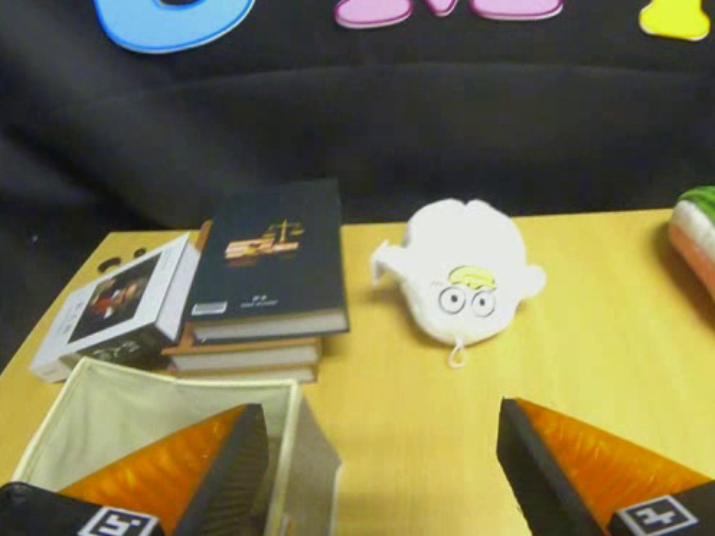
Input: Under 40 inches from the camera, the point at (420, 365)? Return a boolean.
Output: True
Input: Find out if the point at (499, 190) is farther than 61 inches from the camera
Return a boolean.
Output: False
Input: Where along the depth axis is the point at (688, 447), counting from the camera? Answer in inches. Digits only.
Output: 14.0
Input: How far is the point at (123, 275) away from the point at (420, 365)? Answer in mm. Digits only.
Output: 409
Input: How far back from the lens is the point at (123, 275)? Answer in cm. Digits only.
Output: 59.1
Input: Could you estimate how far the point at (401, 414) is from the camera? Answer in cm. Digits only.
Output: 46.6
